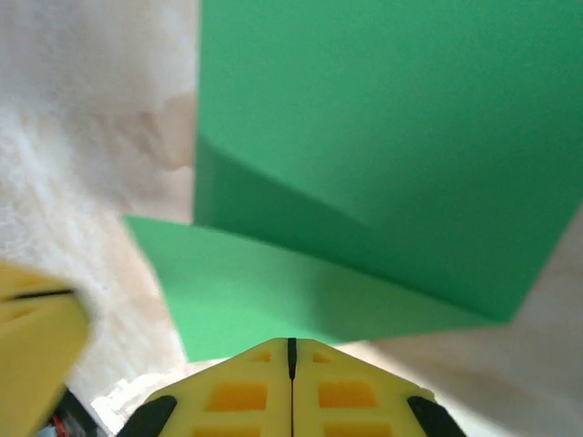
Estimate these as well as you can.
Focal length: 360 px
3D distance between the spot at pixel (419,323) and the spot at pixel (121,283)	16.1 centimetres.
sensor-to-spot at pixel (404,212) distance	8.1 centimetres.
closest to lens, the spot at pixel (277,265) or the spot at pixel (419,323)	The spot at pixel (419,323).
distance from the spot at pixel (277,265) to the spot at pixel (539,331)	6.7 centimetres.
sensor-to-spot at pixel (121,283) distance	19.1 centimetres.
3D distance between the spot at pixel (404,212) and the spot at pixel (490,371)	4.0 centimetres.
